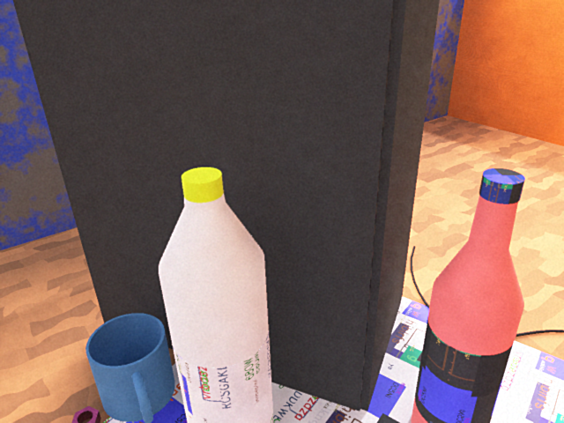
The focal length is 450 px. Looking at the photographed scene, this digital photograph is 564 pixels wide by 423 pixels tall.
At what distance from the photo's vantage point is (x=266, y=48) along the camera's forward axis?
36.6 centimetres

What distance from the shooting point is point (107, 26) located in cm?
41.7

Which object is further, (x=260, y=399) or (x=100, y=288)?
(x=100, y=288)

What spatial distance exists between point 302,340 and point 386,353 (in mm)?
151

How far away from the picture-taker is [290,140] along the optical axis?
1.297ft

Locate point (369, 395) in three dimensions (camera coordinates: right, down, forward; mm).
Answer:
(98, 205, 508)

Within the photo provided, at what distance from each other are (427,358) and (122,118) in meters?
0.382

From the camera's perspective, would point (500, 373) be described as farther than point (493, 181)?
Yes

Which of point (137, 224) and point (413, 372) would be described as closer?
point (137, 224)

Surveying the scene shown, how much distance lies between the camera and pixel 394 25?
324mm

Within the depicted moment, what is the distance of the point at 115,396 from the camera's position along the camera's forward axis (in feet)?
1.622

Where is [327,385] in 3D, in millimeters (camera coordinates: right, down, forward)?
(52, 199, 519)

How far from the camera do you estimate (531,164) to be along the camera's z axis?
1.119 meters

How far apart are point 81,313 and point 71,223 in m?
0.278

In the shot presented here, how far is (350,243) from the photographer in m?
0.419

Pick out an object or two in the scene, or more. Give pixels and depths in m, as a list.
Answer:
- mug (122, 381): 0.483 m
- bottle (217, 308): 0.350 m

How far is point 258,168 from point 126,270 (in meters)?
0.257

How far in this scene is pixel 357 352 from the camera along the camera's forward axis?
1.567 ft
